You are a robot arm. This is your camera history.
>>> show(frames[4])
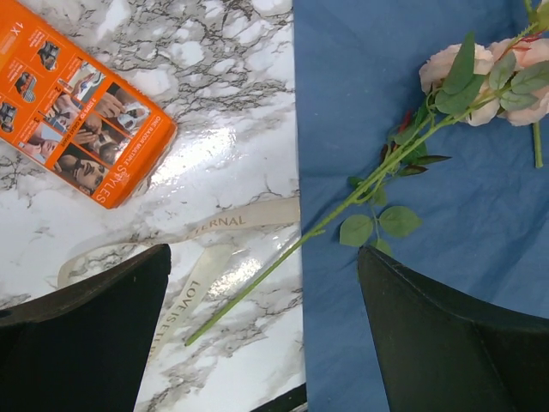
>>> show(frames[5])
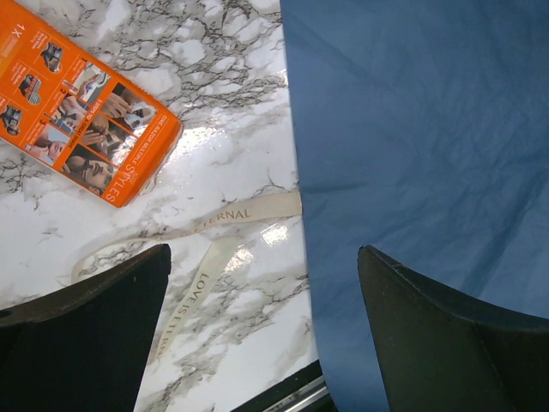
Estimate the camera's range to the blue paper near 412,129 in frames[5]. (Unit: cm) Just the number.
36.5
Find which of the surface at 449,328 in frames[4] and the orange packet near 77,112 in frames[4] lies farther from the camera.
orange packet near 77,112 in frames[4]
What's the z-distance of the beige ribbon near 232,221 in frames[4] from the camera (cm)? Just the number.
32.6
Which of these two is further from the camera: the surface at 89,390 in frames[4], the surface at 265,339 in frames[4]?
surface at 265,339 in frames[4]
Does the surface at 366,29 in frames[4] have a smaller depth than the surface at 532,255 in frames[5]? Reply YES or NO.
YES.
